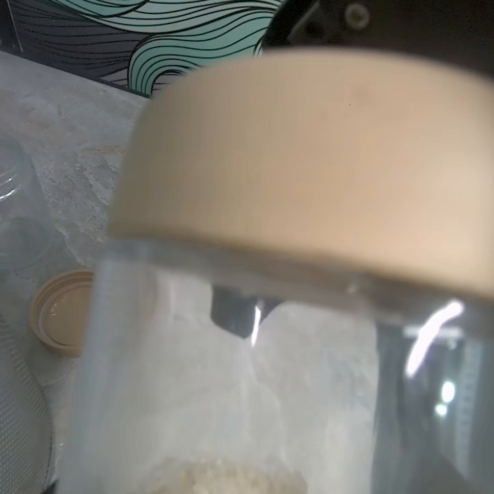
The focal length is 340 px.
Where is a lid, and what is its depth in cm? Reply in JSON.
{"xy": [60, 303], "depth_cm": 34.3}
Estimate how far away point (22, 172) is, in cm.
42.8
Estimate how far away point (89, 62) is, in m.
0.634
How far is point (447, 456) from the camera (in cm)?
8.7
